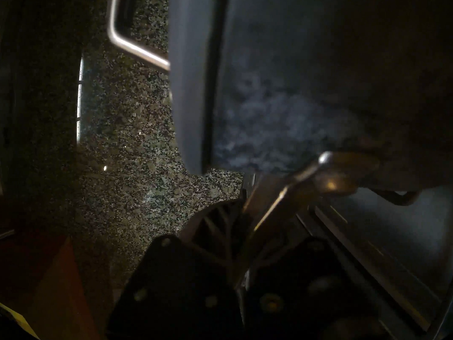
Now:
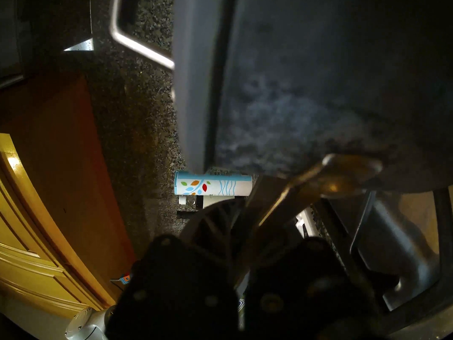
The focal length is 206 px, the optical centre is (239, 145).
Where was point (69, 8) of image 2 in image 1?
[55, 182]
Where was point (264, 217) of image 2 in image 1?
on the gripper
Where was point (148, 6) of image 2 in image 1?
[129, 191]
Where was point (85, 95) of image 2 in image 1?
[70, 253]
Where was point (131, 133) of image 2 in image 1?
[110, 282]
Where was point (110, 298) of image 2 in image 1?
out of view
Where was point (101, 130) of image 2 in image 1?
[83, 277]
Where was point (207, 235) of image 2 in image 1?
on the gripper
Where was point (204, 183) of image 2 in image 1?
hidden
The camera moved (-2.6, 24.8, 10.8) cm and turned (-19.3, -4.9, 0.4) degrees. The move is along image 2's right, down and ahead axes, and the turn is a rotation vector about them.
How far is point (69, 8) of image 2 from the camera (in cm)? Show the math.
In image 1: (55, 182)
Lens distortion: too large to triangulate
Depth by eye ≈ 37.2 cm
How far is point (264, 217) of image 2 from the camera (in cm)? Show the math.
In image 1: it moves with the camera, so can't triangulate
Depth by eye ≈ 7.1 cm
